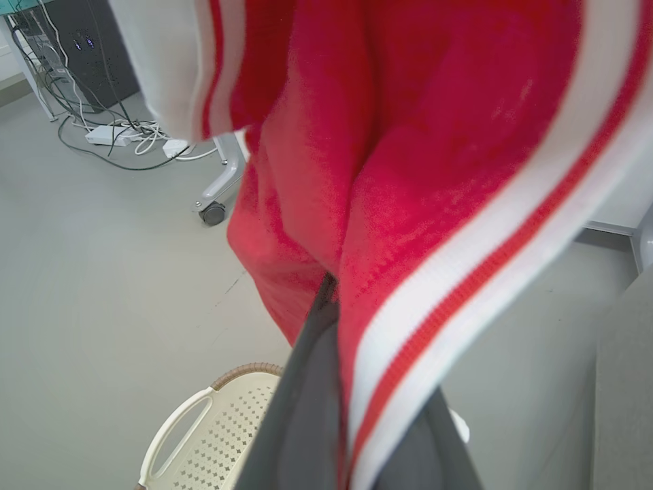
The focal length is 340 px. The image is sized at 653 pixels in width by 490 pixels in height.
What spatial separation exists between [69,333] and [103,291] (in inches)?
4.29

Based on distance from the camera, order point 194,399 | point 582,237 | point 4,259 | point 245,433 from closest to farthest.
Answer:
1. point 194,399
2. point 245,433
3. point 582,237
4. point 4,259

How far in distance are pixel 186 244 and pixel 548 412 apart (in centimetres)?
83.5

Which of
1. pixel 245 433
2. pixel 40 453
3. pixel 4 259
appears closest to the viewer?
pixel 245 433

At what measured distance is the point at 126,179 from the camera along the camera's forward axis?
3.777 ft

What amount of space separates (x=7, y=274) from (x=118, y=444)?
66.0 centimetres

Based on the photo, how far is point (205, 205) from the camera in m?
0.878

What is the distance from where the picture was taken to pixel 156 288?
78.5cm

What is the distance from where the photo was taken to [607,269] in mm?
603

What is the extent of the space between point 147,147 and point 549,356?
55.52 inches

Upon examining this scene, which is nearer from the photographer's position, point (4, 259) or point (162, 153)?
point (4, 259)

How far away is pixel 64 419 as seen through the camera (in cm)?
60.1

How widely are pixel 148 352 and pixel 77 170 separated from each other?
927mm

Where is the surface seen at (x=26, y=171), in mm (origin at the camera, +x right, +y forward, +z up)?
(-1137, 1324, 277)

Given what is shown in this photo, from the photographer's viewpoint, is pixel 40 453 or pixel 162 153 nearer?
pixel 40 453

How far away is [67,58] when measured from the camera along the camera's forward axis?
1367mm

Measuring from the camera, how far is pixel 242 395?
0.453 metres

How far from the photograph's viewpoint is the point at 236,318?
68.6 centimetres

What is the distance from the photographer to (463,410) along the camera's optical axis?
0.488m

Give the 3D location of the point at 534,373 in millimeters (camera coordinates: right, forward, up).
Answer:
(334, 503, -208)

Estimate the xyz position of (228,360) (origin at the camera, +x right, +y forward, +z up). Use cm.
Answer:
(-17.7, 62.5, -20.9)

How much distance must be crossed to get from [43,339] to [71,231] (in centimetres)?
37.1

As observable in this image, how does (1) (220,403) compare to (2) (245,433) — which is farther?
(2) (245,433)
